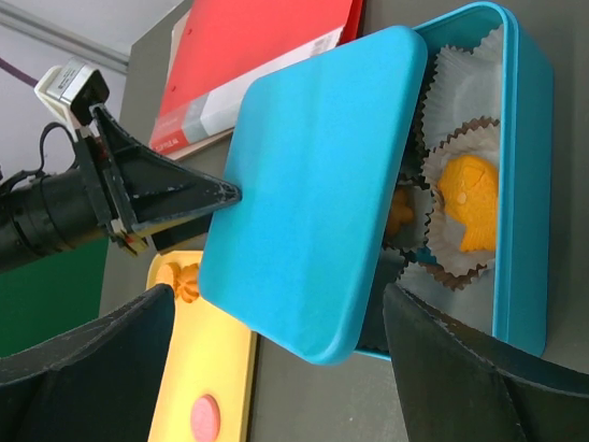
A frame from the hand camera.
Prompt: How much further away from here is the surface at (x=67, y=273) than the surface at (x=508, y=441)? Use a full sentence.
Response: With the surface at (x=508, y=441) set to zero depth, the surface at (x=67, y=273) sits at 0.579 m.

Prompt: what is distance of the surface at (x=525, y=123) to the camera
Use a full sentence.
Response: The picture puts the surface at (x=525, y=123) at a depth of 0.200 m.

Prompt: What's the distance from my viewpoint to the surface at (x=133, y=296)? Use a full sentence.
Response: Measured from the camera, the surface at (x=133, y=296) is 0.584 m away.

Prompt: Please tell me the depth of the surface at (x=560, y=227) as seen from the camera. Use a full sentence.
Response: The picture puts the surface at (x=560, y=227) at a depth of 0.216 m.

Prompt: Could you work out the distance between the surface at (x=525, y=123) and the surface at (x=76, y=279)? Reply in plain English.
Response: Straight-line distance, the surface at (x=525, y=123) to the surface at (x=76, y=279): 0.656 m.

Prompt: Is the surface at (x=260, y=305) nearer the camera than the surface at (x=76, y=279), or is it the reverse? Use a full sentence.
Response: The nearer to the camera, of the surface at (x=260, y=305) and the surface at (x=76, y=279), is the surface at (x=260, y=305).

